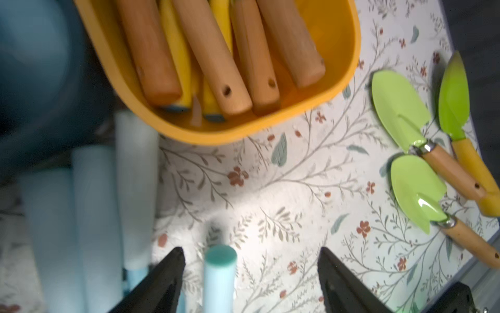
The yellow box at (330, 17) lies ahead of the gripper tips, along the gripper axis, by 98 mm.
To line up with the yellow box at (330, 17), the gripper must shift right.
